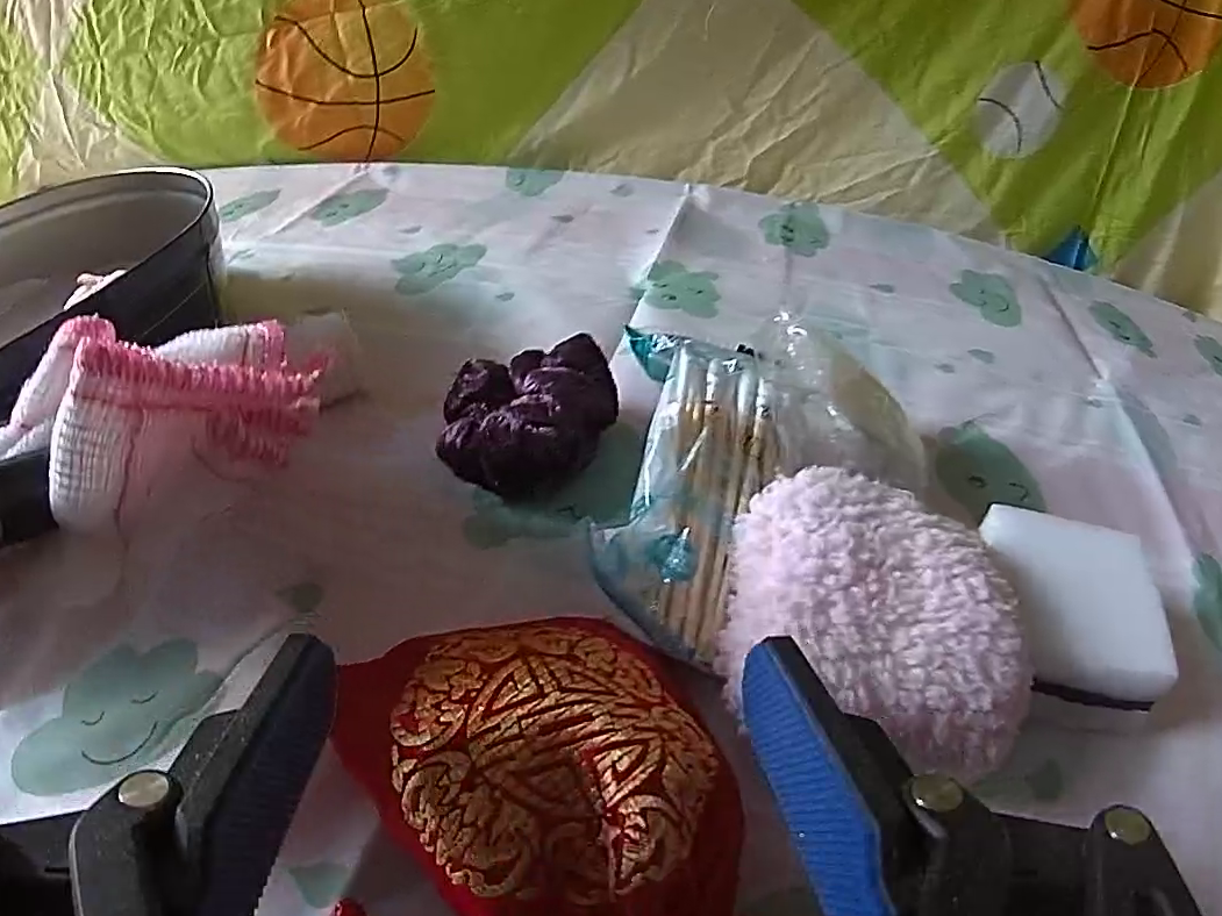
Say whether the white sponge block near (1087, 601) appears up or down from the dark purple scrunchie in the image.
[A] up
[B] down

B

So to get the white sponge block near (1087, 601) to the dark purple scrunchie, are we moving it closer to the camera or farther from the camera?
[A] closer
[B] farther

B

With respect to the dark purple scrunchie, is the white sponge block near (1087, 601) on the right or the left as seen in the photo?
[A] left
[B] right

B

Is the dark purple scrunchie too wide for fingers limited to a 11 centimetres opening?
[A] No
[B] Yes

A

